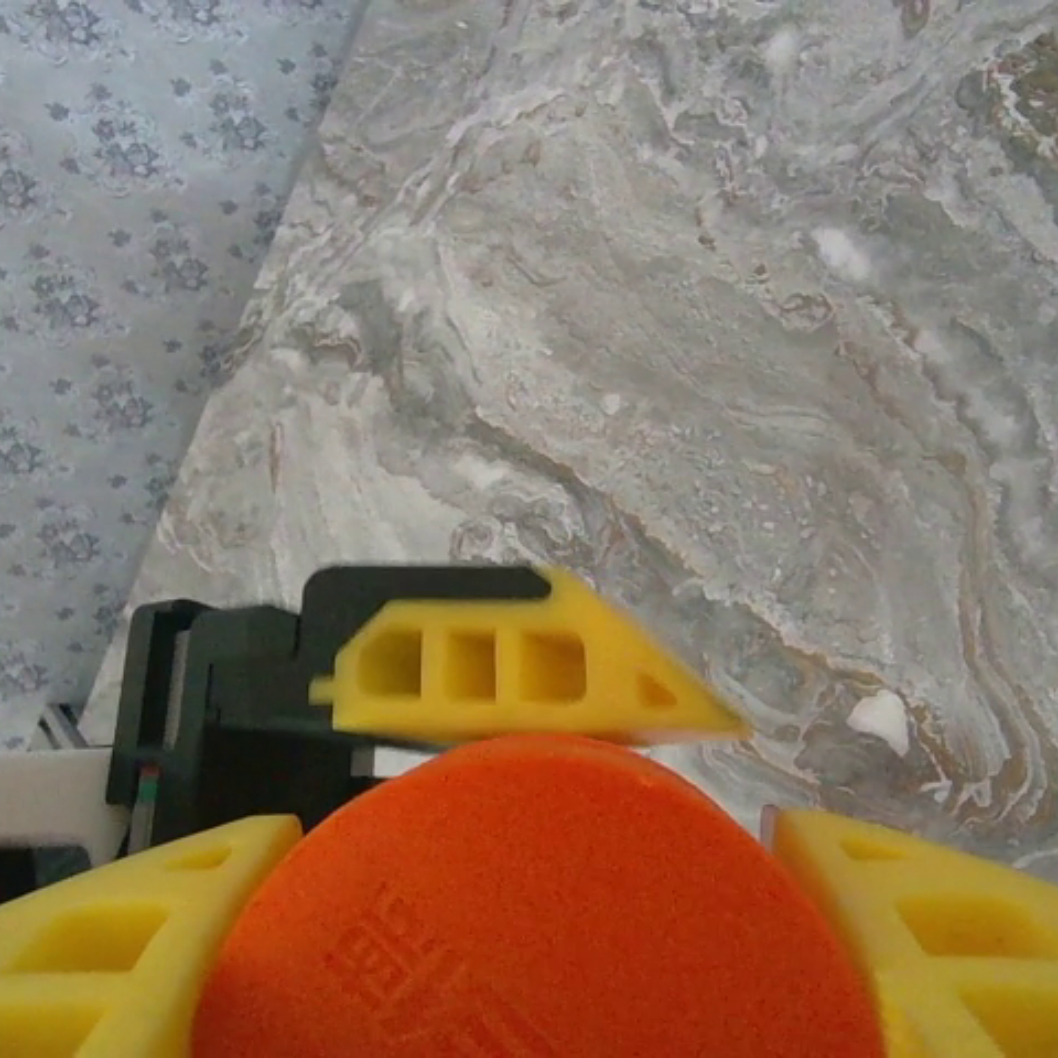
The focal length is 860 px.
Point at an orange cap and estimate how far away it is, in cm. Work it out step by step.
Location: (534, 893)
Edges: (254, 897), (803, 897)
Apparent size = 803 - 254 = 549 px
Physical size: about 4.1 cm
Distance from the camera = focal length * physical size / apparent size = 860 * 4.1 / 549 = 6.4 cm
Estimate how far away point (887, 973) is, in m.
0.06
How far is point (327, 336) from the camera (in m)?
0.56
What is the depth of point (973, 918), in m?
0.07
